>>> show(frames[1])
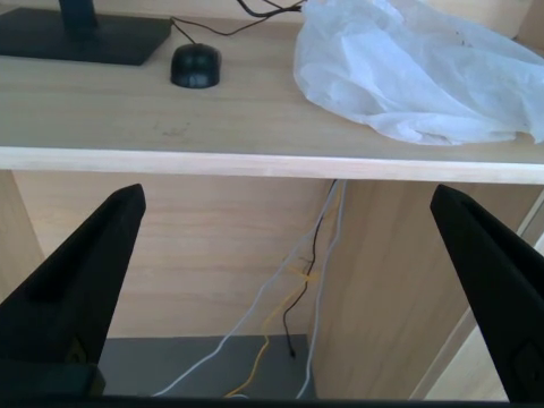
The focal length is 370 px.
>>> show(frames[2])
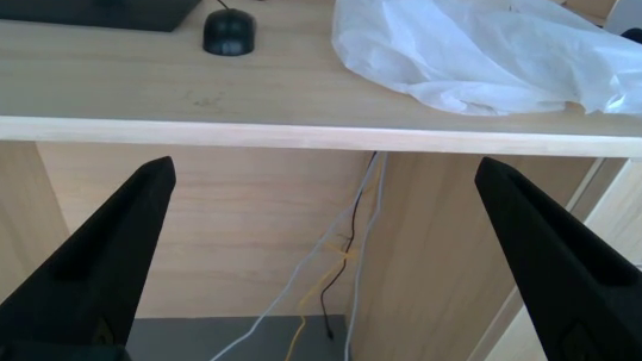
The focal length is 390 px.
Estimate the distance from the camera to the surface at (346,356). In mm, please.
~1096 mm.
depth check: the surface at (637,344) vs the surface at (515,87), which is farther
The surface at (515,87).
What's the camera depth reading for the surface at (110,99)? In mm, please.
~279 mm.
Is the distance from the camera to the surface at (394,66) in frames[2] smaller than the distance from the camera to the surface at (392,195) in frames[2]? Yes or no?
Yes.
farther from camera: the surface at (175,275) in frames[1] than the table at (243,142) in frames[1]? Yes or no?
Yes.
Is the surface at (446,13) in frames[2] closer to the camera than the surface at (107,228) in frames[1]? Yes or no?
No.
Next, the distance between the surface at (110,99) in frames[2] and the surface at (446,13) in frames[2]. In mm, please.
~266 mm.
